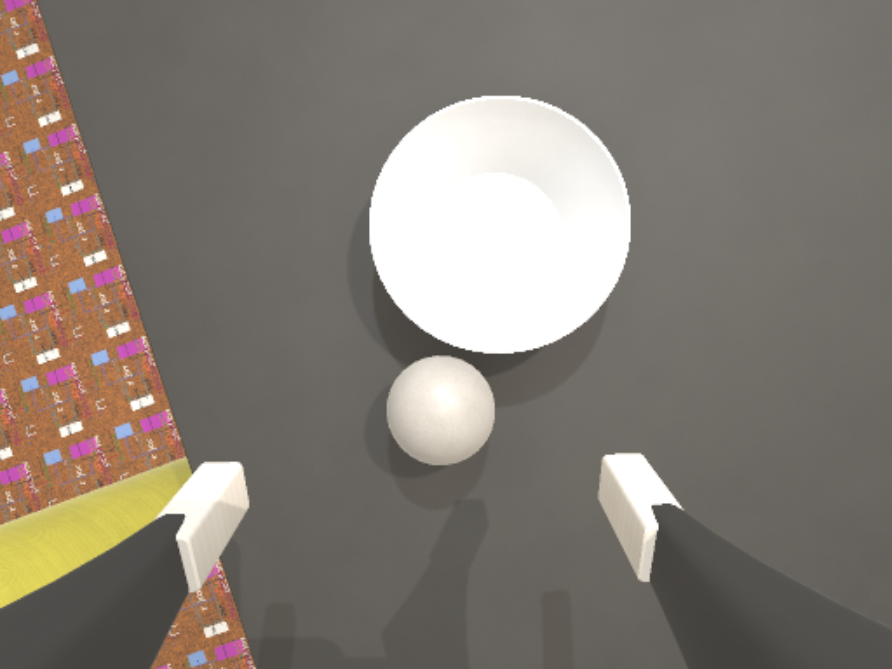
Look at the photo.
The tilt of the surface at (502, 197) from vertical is 90 deg.
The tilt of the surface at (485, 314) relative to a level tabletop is 50 deg.
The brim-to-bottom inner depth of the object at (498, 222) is 2.7 cm.
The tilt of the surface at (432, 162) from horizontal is 54 deg.
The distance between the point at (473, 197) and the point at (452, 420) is 10.2 cm.
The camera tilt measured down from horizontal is 86 deg.
